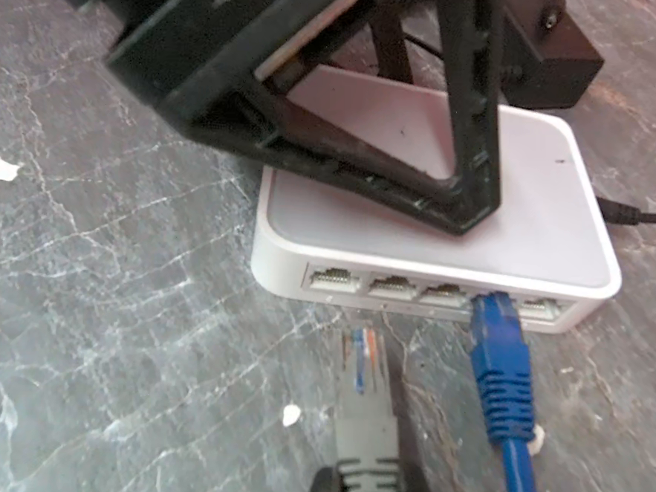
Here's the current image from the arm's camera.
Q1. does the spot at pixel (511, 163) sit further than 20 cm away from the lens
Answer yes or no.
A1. No.

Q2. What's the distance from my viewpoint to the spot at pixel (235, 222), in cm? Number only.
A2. 15.0

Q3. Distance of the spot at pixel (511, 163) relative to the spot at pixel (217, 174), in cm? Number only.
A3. 9.2

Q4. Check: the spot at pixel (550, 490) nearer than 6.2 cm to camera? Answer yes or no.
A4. No.

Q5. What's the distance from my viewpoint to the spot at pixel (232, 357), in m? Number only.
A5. 0.129

